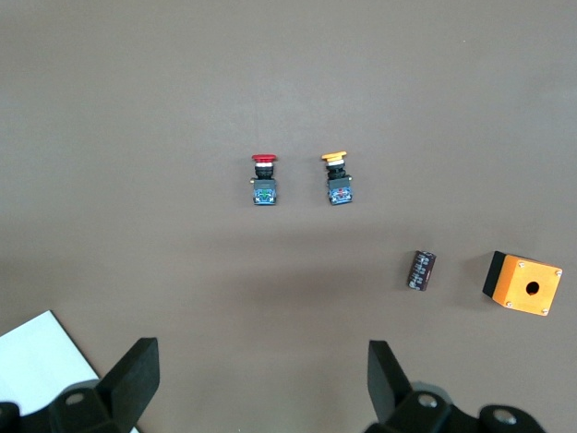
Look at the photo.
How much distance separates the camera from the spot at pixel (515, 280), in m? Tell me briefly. Relative to the camera, the spot at pixel (515, 280) sits at a depth of 0.538 meters.
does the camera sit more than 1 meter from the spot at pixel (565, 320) Nope.
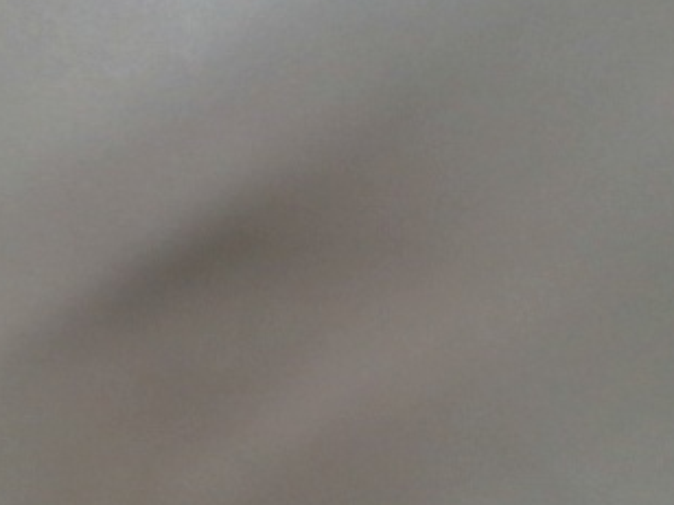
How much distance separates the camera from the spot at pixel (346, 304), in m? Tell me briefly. Relative to the camera, the spot at pixel (346, 304) sits at a depth of 0.457 meters.
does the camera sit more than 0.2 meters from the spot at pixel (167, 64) Yep.
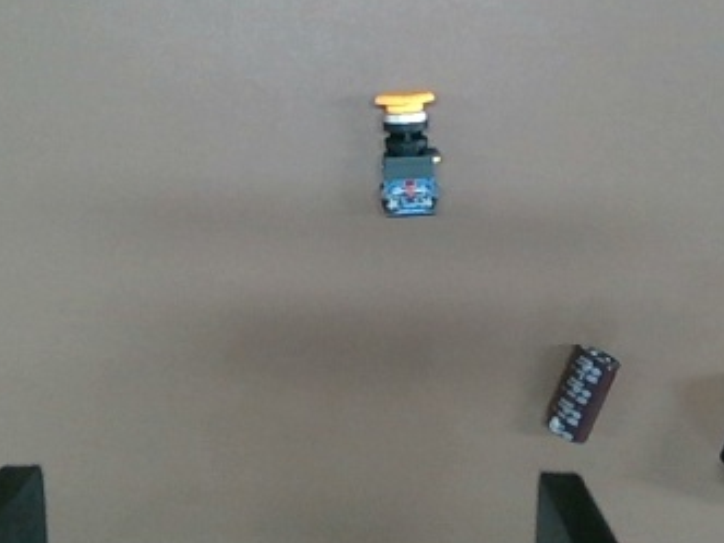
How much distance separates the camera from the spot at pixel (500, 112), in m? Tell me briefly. Relative to the camera, the spot at pixel (500, 112) sits at a depth of 0.562 meters.
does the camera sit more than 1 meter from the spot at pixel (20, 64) Nope.
